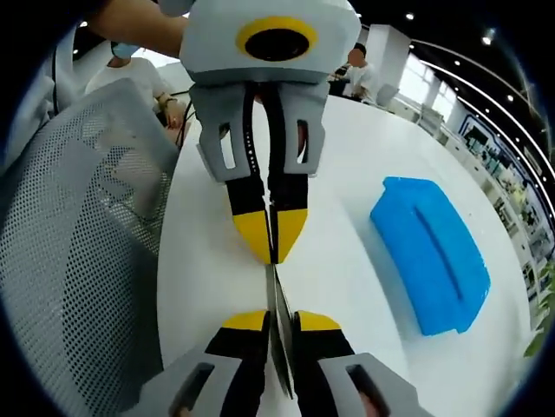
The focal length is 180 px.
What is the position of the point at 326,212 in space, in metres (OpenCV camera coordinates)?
(0.049, -0.008, 0.190)

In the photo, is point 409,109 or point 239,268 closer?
point 239,268

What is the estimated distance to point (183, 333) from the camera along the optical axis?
10.1cm

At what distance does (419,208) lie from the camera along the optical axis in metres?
0.212

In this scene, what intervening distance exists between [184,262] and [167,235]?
0.034 meters

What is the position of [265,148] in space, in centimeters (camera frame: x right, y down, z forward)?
(-2.1, -10.3, 25.2)

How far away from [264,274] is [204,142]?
0.104 metres

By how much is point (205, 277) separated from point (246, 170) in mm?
88

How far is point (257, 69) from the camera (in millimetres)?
65

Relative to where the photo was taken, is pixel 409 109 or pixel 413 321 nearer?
pixel 413 321

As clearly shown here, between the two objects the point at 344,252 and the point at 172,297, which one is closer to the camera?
the point at 172,297

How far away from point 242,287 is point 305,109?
0.129 metres

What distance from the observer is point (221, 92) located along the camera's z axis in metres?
0.079

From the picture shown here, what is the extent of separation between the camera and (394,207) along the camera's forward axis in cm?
15.5

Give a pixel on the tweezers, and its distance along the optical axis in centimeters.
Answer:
[275,296], 12.9 centimeters

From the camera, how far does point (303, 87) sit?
0.277ft

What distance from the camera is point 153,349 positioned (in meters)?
0.092

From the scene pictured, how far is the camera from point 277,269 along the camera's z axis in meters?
0.143
